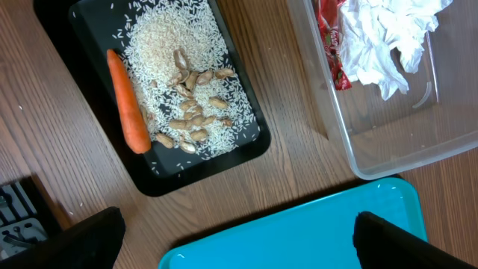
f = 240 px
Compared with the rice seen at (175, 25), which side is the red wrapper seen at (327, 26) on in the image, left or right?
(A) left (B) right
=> (B) right
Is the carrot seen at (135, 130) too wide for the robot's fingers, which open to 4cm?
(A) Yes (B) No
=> (B) No
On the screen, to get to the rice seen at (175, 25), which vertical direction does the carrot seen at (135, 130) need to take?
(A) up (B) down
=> (A) up
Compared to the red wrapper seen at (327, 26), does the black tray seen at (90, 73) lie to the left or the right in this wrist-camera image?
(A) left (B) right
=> (A) left
